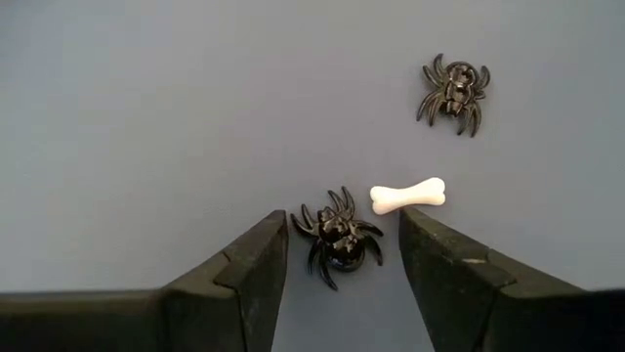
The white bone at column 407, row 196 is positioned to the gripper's right.
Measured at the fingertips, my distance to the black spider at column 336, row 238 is 0.2 inches.
